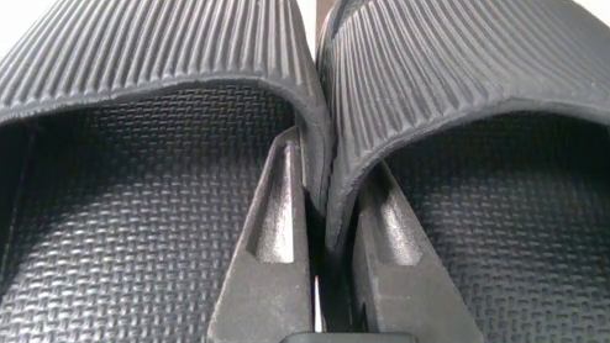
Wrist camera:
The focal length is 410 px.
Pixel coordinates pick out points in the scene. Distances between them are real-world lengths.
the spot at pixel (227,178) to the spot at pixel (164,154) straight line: 3 cm
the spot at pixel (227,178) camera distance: 16 cm
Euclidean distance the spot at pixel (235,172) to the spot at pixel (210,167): 1 cm
